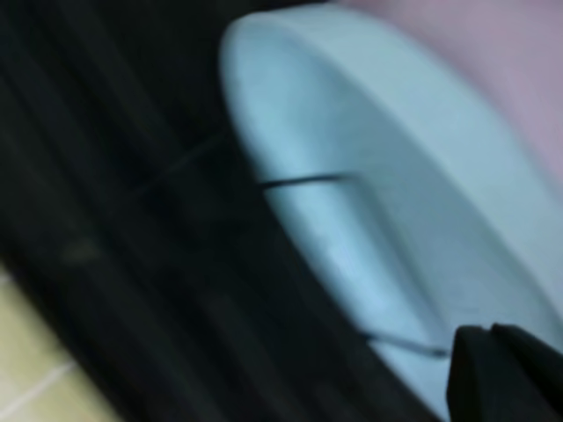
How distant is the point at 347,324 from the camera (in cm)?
29.6

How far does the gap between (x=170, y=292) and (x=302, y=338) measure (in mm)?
76

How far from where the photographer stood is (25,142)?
231 millimetres

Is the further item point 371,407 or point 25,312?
point 371,407

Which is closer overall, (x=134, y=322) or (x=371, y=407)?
(x=134, y=322)

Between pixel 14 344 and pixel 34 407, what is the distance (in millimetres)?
30

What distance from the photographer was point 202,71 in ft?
0.859

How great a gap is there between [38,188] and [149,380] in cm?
10.0

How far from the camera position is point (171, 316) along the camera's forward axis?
0.257 metres

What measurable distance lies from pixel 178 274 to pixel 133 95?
0.086m

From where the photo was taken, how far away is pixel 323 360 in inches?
11.42

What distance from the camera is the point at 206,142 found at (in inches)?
10.31

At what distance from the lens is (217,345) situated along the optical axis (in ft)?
0.873

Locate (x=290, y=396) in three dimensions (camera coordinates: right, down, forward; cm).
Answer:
(1.0, 8.9, 28.2)

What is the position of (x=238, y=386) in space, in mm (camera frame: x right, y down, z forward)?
(-17, 81, 271)

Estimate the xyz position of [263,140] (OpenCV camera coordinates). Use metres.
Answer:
(-0.004, -0.041, 0.254)

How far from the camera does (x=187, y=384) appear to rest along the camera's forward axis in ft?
0.854

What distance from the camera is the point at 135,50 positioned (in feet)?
0.815

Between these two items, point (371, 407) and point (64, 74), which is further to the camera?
point (371, 407)

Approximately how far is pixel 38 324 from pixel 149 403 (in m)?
0.062

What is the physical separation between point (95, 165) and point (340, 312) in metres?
0.148
